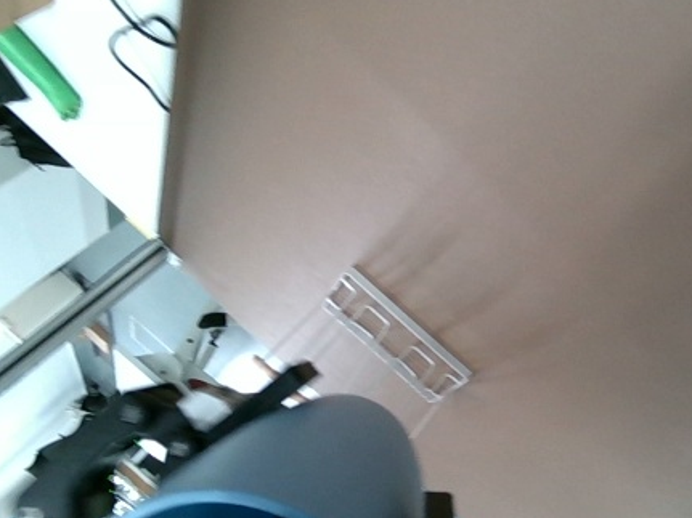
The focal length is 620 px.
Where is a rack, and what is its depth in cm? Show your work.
Location: (397, 337)
Endpoints: (336, 283), (455, 391)
Span in the image = √((455 − 336)² + (391 − 283)²) = 161 px
Actual span ≈ 24.5 cm
Distance = focal length × actual span ÷ span in the image = 620 × 24.5 ÷ 161 = 94.3 cm
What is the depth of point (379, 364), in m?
1.050
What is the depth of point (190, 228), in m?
1.134
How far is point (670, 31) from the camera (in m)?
0.428
